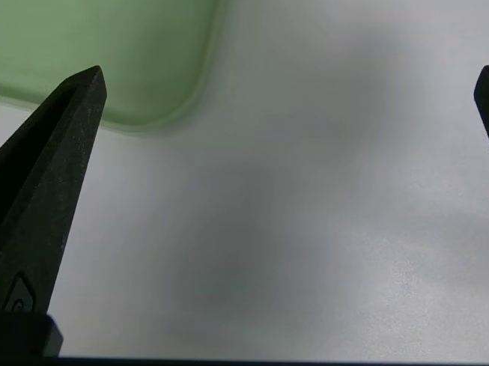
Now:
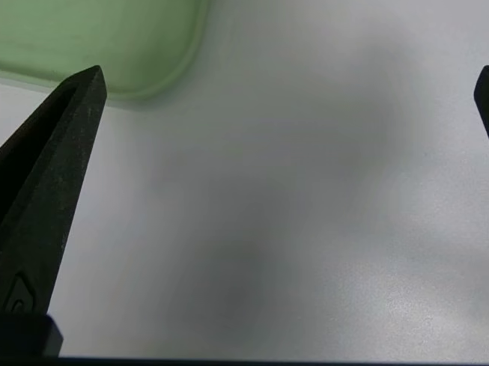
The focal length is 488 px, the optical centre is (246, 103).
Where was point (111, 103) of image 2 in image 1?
[122, 131]
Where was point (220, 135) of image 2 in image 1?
[226, 165]
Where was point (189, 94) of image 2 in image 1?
[197, 124]
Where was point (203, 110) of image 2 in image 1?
[210, 140]
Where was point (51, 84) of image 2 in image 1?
hidden
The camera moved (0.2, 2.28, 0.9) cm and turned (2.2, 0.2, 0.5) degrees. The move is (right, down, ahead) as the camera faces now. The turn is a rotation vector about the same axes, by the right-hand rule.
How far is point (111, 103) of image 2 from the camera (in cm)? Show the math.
In image 1: (122, 131)
Lens distortion: small
With the camera's turn undone = (122, 131) rotated by (-2.2, -0.2, -0.5) degrees = (120, 151)
Disparity in y = 151 - 103 = 48 px
Pixels from centre = 151 - 103 = 48 px
Depth = (focal length * move down - pixels from centre * move ahead) / disparity = (488 * 2.28 - 48 * 0.9) / 48 = (1112.64 - 43.2) / 48 = 1069.44 / 48 = 22.3 cm
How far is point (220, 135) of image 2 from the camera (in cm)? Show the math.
In image 1: (226, 165)
Lens distortion: small
With the camera's turn undone = (226, 165) rotated by (-2.2, -0.2, -0.5) degrees = (225, 184)
Disparity in y = 184 - 135 = 49 px
Pixels from centre = 184 - 103 = 81 px
Depth = (focal length * move down - pixels from centre * move ahead) / disparity = (488 * 2.28 - 81 * 0.9) / 49 = (1112.64 - 72.9) / 49 = 1039.74 / 49 = 21.2 cm
